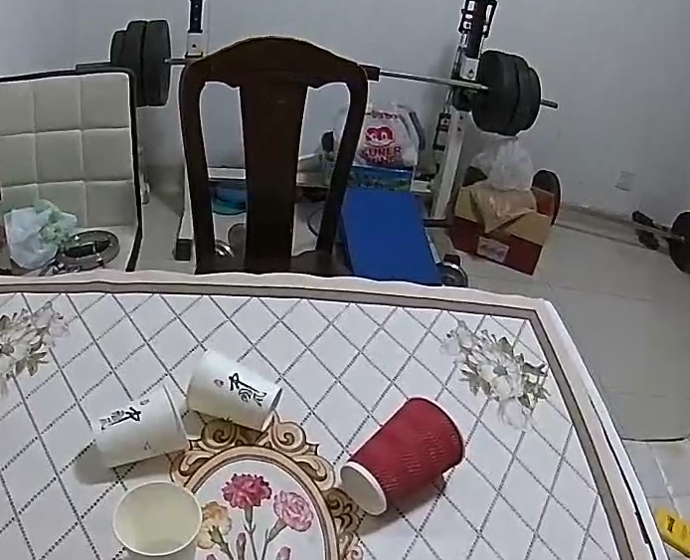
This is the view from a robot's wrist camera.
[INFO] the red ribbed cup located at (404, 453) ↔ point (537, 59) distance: 2.38m.
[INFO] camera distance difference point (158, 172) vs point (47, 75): 1.25m.
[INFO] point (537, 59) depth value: 2.49m.
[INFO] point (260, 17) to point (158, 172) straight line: 0.84m.
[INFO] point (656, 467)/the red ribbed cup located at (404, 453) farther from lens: Point (656, 467).
